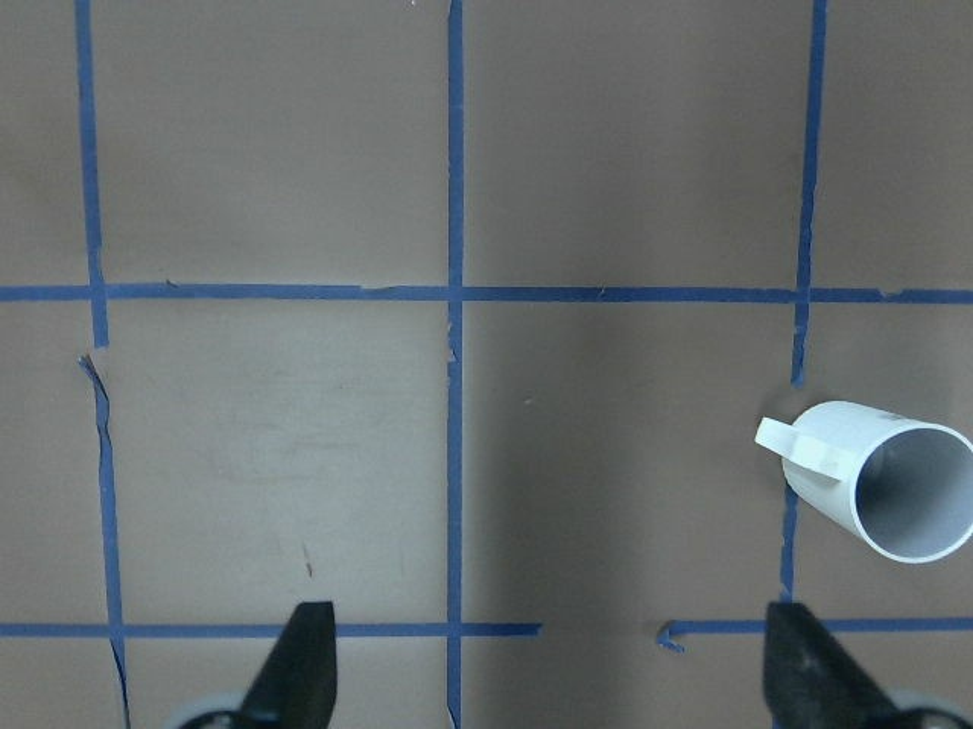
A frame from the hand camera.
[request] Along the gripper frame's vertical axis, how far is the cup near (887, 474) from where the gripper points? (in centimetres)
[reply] down 5.2 centimetres
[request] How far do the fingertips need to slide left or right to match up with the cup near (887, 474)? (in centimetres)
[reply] right 26.3 centimetres
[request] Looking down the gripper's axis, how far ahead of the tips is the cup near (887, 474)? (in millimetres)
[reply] roughly 324 millimetres
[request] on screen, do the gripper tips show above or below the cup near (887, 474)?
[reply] below
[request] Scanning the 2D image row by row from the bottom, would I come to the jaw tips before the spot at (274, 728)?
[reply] no
